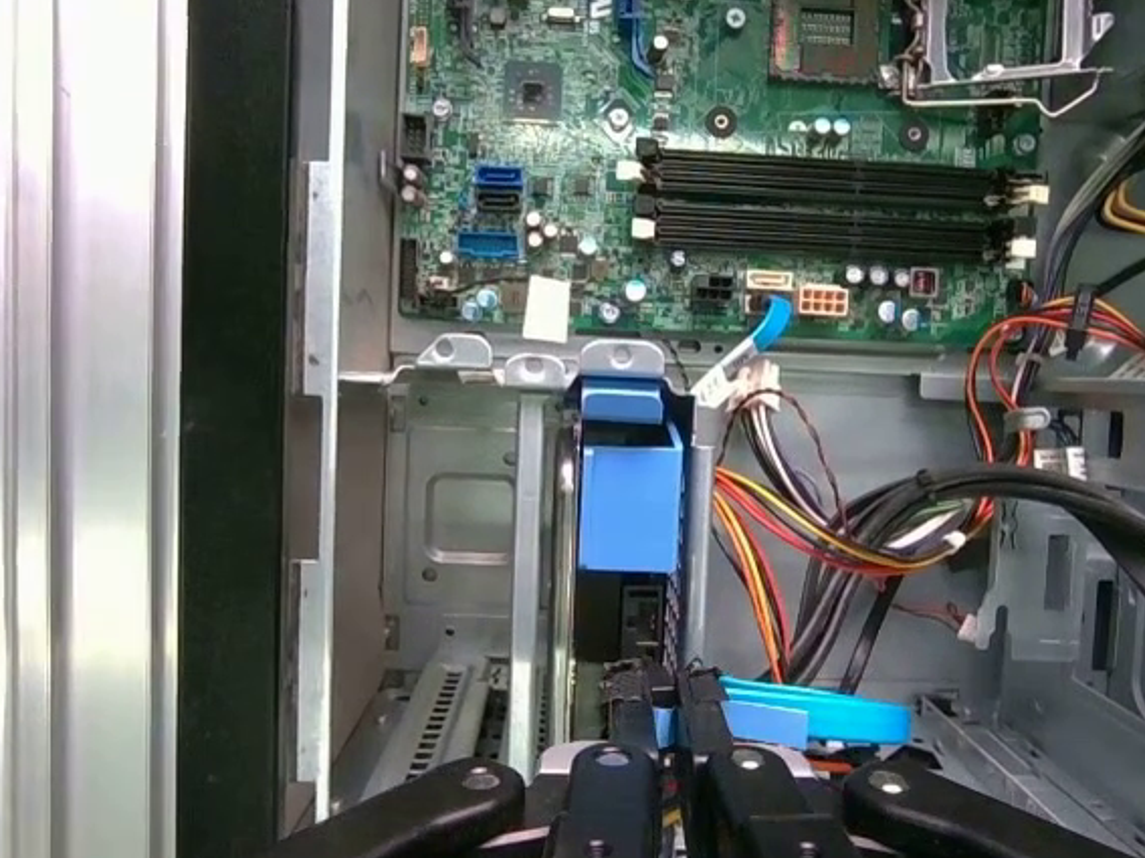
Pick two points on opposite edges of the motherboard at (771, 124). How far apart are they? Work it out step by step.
Actual size ≈ 24.2 cm
Opposite edges: (405, 111), (1038, 134)
Size in the image = √((1038 - 405)² + (134 - 111)²) = 633 px
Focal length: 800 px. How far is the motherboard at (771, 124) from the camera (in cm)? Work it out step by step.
Depth = focal length × actual size / size in the image = 800 × 24.2 / 633 = 30.6 cm
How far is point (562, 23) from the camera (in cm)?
29.5
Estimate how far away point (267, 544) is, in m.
0.148
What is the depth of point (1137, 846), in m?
0.235
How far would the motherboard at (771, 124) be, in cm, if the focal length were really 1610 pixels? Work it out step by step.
Depth = focal length × actual size / size in the image = 1610 × 24.2 / 633 = 61.6 cm
